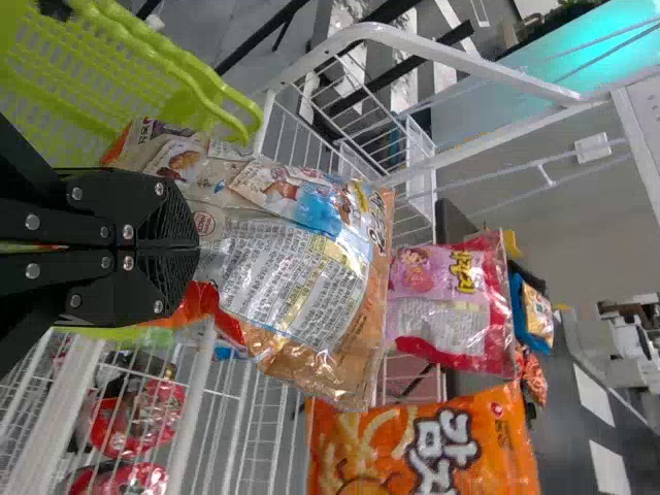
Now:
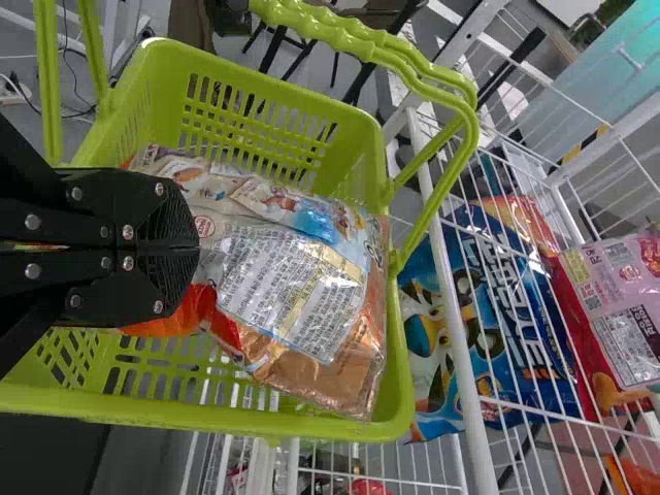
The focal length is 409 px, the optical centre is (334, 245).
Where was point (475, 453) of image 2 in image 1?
[195, 374]
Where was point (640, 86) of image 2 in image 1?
[528, 108]
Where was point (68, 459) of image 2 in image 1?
out of view
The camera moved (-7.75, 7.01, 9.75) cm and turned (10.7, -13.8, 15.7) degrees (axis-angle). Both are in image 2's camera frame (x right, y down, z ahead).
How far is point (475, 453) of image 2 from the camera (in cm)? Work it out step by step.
Match in image 1: (195, 374)
Lens distortion: small
With the camera's turn undone = (195, 374) rotated by (-10.7, 13.8, -15.7) degrees = (342, 478)
Disparity in x = 342 - 475 = -133 px
Pixels from centre = 342 - 334 = 8 px
Depth = (focal length · move right - pixels from centre · move ahead) / disparity = (409 · (-7.75) - 8 · 9.75) / (-133) = (-3169.75 - 78) / (-133) = -3247.75 / (-133) = 24.4 cm
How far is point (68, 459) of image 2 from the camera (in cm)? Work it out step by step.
Match in image 1: out of view, so can't triangulate
Depth ≈ 64.5 cm
